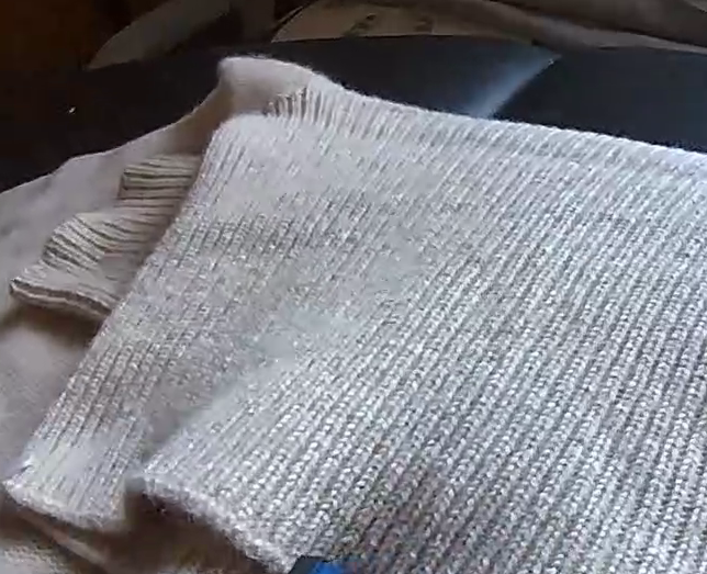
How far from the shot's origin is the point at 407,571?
105 millimetres

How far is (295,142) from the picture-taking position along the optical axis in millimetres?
214

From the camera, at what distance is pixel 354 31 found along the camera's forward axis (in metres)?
0.67

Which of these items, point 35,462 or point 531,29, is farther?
point 531,29

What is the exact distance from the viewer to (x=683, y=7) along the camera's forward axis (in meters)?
0.50

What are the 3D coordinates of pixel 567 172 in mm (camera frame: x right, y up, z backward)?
(57, 32, -178)

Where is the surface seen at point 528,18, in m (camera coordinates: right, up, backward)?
(0.145, 0.249, -0.571)

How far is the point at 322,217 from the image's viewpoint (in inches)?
7.44

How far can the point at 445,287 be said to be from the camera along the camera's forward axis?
0.507 feet

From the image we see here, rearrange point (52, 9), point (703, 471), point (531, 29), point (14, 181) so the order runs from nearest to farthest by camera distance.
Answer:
1. point (703, 471)
2. point (14, 181)
3. point (531, 29)
4. point (52, 9)

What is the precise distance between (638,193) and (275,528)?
121 millimetres

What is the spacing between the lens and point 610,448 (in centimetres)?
11.1

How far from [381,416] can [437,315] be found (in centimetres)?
2.9

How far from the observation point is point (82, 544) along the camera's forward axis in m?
0.14

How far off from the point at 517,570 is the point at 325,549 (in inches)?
1.32

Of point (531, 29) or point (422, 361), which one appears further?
point (531, 29)

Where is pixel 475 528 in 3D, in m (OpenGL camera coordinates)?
(0.019, -0.040, -0.106)

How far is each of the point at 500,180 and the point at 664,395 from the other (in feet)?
0.28

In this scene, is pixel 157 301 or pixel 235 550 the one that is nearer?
pixel 235 550

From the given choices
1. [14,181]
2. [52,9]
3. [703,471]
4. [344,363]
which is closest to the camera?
[703,471]

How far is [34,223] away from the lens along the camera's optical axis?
0.32 m

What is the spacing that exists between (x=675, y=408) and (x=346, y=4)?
0.73m

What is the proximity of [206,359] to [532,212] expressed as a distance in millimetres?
89
